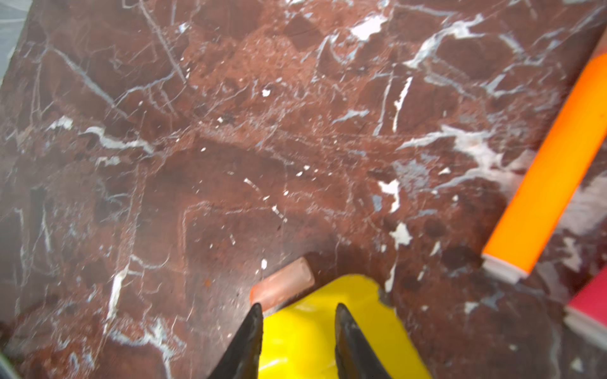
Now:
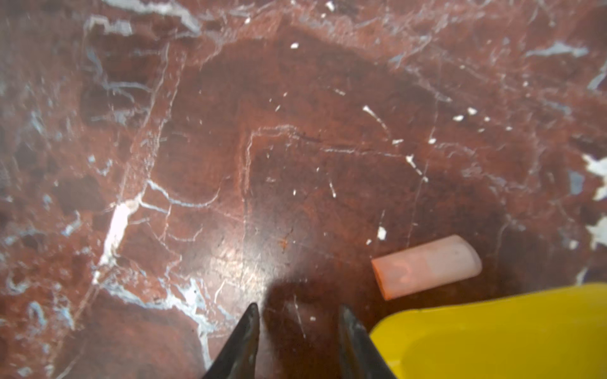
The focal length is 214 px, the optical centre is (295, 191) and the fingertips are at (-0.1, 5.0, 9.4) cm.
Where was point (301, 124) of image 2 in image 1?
[211, 199]
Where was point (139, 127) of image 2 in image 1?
[125, 221]
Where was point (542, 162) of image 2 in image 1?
[353, 192]
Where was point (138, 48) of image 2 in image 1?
[123, 171]
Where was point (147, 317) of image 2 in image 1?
[134, 352]
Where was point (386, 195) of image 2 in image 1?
[263, 236]
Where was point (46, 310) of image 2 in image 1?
[79, 358]
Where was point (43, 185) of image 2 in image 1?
[76, 270]
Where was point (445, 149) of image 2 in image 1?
[294, 196]
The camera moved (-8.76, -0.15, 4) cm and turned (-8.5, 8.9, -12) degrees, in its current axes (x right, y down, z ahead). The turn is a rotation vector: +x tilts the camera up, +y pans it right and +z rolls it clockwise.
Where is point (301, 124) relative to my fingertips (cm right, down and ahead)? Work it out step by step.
Same point in image 1: (211, 199)
Lens distortion: small
With the camera's turn undone = (211, 199) rotated by (8.5, -8.9, 12) degrees = (172, 144)
Disparity in x = 172 - 301 = -129 px
Pixels from centre = 172 - 295 = -123 px
Depth = (focal length * move right - pixels from centre * move ahead) / disparity = (214 * (-8.76) - (-123) * 4) / (-129) = (-1874.64 - (-492)) / (-129) = -1382.64 / (-129) = 10.7 cm
Right of the camera ~ 0.3 cm
Down from the camera ~ -3.1 cm
Offset = (right, down, depth) - fingertips = (0.3, -3.1, 10.7) - (-0.1, 5.0, 9.4) = (0.4, -8.1, 1.3) cm
If I closed now, would that point be between the fingertips? no
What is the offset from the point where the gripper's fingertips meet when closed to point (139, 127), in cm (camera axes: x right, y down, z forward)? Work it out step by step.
Same point in image 1: (125, 221)
Lens distortion: small
With the camera's turn undone = (125, 221) rotated by (8.5, -8.9, 12) degrees = (63, 146)
Disparity in x = 63 - 139 = -76 px
Pixels from centre = 63 - 295 = -232 px
Depth = (focal length * move right - pixels from centre * move ahead) / disparity = (214 * (-8.76) - (-232) * 4) / (-76) = (-1874.64 - (-928)) / (-76) = -946.64 / (-76) = 12.5 cm
Right of the camera ~ -9.2 cm
Down from the camera ~ -3.5 cm
Offset = (right, down, depth) - fingertips = (-9.2, -3.5, 12.5) - (-0.1, 5.0, 9.4) = (-9.1, -8.5, 3.1) cm
If I closed now, would that point be between the fingertips? no
